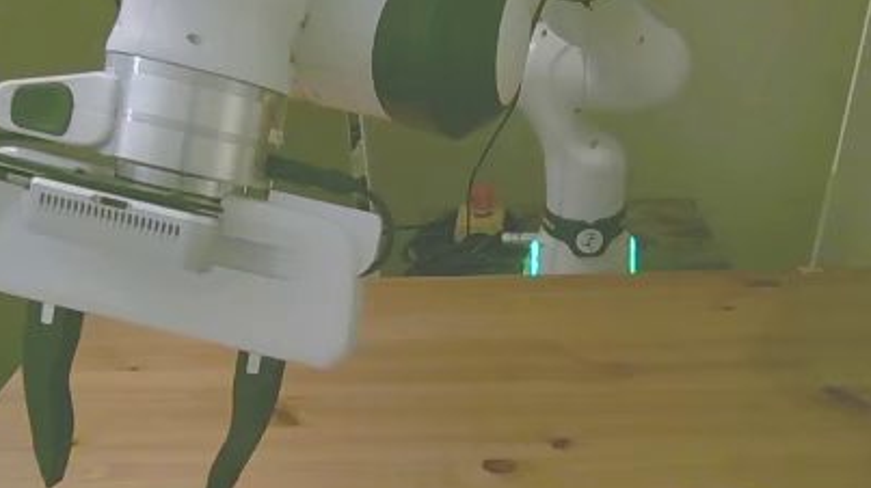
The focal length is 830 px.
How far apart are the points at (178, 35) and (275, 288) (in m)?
0.119
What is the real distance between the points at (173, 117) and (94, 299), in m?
0.104
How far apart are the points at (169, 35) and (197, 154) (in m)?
0.051
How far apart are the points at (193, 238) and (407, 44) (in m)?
0.141
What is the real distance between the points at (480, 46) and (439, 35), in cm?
2.1
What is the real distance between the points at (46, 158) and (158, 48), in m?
0.081
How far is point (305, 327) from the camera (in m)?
0.402
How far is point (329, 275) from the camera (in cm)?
39.7
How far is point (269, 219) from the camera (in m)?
0.395
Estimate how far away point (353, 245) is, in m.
0.400
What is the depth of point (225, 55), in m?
0.368
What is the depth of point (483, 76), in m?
0.417
